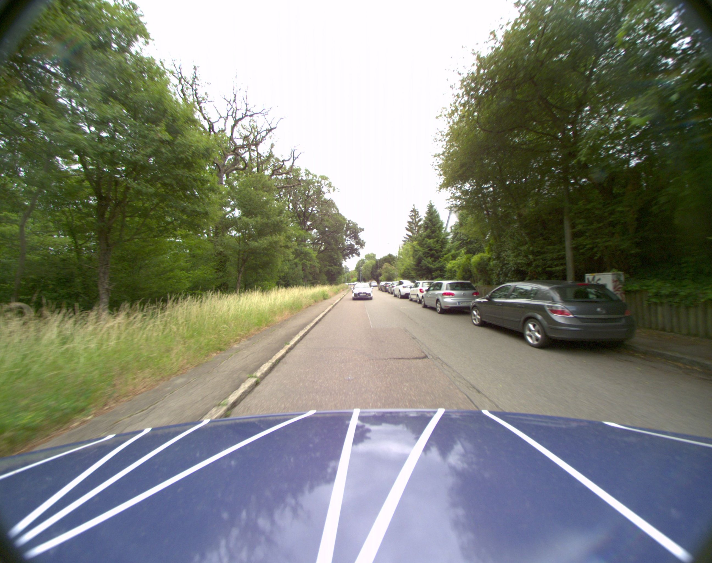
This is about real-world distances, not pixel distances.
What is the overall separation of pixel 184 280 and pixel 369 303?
36.9 feet

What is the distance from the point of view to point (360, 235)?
2680 inches

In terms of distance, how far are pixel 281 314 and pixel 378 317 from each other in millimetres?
4192

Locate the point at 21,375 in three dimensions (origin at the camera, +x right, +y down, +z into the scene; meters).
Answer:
(-4.49, 1.21, 3.34)

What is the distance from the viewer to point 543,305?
17.2ft

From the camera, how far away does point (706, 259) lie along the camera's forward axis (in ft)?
22.4

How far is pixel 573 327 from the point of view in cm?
473

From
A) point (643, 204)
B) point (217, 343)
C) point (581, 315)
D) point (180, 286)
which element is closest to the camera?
point (581, 315)

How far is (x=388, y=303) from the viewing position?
56.3 feet

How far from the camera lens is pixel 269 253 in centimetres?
1842

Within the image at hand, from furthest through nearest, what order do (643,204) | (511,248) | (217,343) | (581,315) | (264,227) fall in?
1. (264,227)
2. (511,248)
3. (643,204)
4. (217,343)
5. (581,315)

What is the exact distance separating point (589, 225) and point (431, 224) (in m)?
19.0

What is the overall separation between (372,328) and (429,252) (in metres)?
19.4

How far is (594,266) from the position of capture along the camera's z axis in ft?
30.5

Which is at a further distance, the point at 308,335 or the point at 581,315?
the point at 308,335

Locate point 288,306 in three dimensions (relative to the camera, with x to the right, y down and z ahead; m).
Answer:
(-3.31, 1.09, 12.01)

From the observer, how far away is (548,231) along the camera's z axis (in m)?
10.7

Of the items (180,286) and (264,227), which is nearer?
(180,286)

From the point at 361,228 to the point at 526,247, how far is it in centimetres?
5792

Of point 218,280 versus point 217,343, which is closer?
point 217,343

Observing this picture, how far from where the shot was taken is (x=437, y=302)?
37.1ft

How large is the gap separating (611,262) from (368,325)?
7782mm

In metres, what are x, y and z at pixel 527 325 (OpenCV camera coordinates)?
(3.83, 0.93, 5.65)
